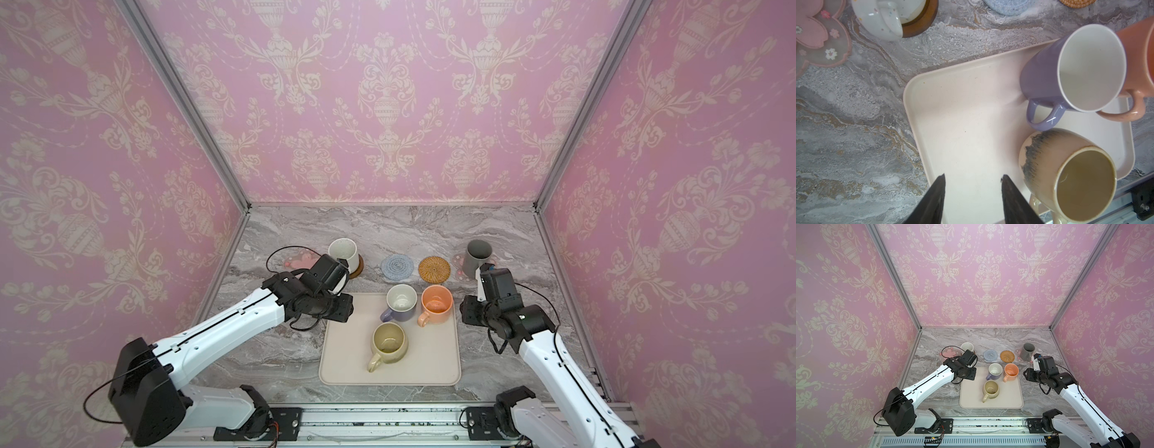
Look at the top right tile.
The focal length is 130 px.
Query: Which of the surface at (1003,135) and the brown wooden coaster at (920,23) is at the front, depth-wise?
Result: brown wooden coaster at (920,23)
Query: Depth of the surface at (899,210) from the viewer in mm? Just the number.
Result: 202
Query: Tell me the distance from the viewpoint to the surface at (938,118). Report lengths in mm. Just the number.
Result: 198
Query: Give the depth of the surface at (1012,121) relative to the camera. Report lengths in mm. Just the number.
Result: 217
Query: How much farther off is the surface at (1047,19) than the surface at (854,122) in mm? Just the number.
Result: 34
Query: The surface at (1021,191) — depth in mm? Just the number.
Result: 229
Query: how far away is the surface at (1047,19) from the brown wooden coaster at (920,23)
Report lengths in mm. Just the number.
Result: 210
